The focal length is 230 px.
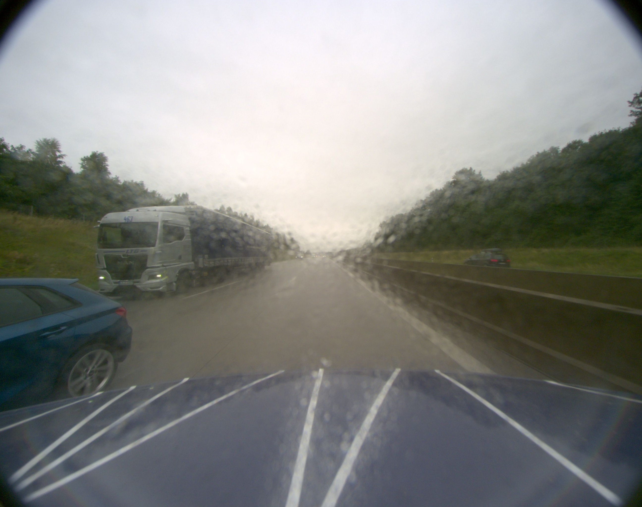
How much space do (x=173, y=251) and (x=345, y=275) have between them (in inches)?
435

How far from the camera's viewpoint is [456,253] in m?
48.1

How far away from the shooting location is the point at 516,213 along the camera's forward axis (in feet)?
159

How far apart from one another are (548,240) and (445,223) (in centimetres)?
4087

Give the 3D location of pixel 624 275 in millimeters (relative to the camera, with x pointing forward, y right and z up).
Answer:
(16016, 21431, -1373)

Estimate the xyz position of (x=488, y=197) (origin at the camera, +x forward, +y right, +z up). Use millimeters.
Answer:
(71676, 52928, 18625)

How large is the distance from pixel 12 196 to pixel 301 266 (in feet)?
128

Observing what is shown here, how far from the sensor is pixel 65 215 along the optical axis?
3165 centimetres

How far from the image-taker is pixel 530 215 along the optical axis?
43195mm

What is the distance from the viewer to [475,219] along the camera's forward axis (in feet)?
181

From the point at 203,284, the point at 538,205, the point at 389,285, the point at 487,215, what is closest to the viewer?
the point at 389,285

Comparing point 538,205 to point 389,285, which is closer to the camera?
point 389,285

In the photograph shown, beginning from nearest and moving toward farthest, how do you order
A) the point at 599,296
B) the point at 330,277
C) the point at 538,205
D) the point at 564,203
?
the point at 599,296 → the point at 330,277 → the point at 564,203 → the point at 538,205

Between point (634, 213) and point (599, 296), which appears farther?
point (634, 213)

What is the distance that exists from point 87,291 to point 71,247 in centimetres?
2362

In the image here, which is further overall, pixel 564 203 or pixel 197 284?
pixel 564 203

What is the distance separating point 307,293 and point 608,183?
59.2 meters

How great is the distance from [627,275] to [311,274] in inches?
878

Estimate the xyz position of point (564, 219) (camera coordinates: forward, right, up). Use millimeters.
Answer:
(36578, 39267, 5878)

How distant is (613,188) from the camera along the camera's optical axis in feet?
115

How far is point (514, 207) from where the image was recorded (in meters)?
49.1

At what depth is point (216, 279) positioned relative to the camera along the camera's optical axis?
12.7 metres

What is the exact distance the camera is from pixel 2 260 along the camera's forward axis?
42.6 feet
